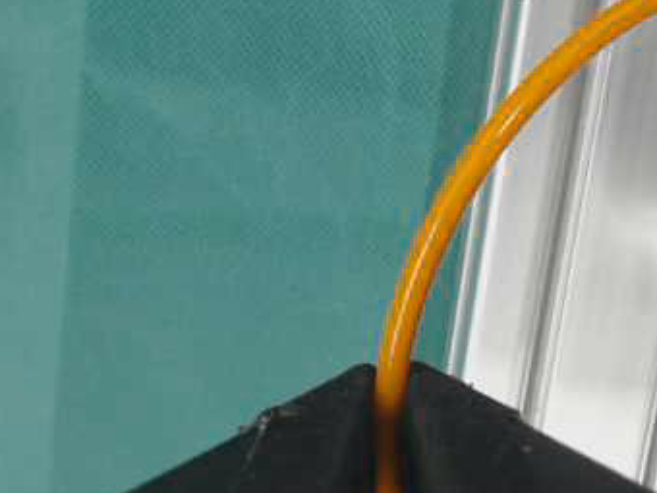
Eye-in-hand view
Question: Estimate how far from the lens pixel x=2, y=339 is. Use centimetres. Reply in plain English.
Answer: It's roughly 28.5 cm from the lens.

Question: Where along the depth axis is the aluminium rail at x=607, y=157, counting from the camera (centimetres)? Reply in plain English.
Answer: Estimated at 25.2 cm.

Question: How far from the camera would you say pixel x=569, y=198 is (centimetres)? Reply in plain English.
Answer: 25.3 cm from the camera.

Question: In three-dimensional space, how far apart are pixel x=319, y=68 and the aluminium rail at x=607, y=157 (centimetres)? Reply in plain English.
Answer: Close to 6.5 cm.

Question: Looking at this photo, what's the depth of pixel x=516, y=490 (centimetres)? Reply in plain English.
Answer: That's 9.8 cm.

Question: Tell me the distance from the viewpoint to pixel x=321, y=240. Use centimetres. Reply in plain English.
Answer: That's 28.2 cm.

